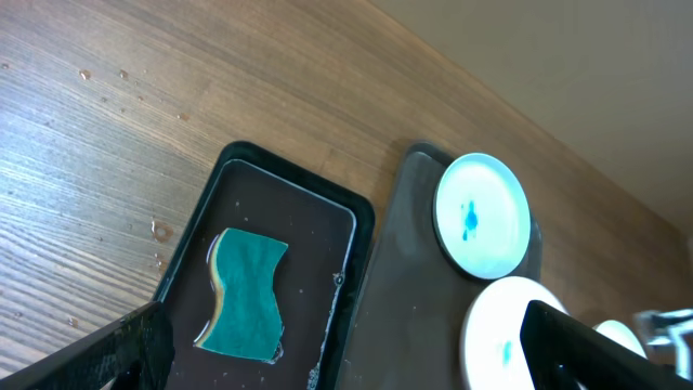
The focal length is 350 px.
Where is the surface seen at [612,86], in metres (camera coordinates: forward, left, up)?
(0.572, -0.436, 0.180)

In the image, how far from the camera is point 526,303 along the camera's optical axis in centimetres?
51.4

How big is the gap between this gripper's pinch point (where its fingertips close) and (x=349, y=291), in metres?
0.32

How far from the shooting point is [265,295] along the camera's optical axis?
34.0 centimetres

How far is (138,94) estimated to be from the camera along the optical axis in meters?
0.37

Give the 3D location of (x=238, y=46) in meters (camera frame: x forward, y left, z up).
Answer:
(0.436, 0.136, 0.187)

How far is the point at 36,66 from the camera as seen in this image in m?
0.33

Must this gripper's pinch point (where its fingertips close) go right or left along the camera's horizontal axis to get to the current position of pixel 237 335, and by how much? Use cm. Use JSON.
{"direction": "left", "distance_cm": 9.9}

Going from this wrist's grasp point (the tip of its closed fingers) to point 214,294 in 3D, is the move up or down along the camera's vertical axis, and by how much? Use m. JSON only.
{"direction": "down", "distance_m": 0.062}

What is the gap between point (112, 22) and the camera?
37.5 cm

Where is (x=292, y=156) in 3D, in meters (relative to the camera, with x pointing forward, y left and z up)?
(0.429, 0.067, 0.048)

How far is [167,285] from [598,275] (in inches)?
28.09

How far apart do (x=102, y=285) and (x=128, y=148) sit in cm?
13.2

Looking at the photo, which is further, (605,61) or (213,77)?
(605,61)

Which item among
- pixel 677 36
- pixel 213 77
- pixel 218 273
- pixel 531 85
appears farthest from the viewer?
pixel 531 85

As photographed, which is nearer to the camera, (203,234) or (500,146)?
(203,234)

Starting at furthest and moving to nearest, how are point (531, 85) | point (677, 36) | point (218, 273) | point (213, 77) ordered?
point (531, 85) → point (677, 36) → point (213, 77) → point (218, 273)

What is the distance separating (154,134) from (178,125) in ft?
0.09

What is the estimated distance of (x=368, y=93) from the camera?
512 mm

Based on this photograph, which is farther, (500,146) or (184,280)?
(500,146)

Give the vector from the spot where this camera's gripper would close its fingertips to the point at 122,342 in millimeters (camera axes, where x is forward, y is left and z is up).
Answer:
(-20, 48, 2)

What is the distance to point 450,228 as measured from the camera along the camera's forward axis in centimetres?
50.6

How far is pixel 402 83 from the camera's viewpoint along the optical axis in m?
0.55

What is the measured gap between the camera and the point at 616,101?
23.37 inches

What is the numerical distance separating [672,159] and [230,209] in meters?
0.81

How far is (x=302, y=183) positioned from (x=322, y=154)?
2.12 inches

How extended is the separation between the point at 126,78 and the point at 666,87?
0.76 meters
